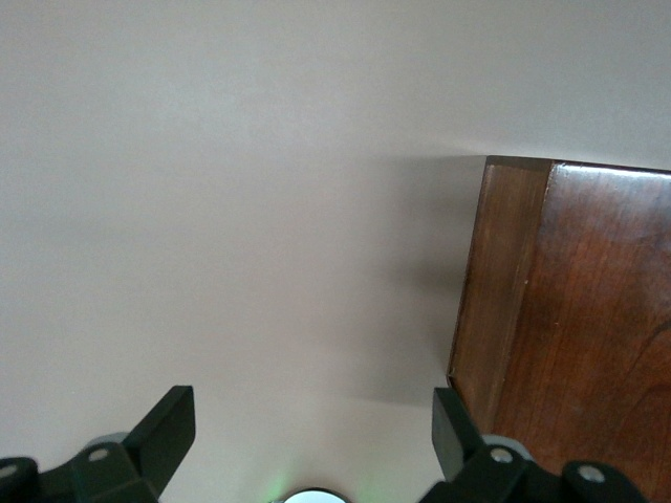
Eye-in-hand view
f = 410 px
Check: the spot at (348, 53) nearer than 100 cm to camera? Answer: yes
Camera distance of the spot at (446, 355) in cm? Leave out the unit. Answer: 63.5
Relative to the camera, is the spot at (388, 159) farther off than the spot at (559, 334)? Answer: yes
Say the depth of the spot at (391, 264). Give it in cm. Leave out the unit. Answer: 60.6
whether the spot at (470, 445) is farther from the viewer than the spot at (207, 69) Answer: no
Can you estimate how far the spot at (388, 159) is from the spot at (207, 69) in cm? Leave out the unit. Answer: 28.0
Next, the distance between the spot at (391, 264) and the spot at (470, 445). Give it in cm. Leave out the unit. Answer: 49.5
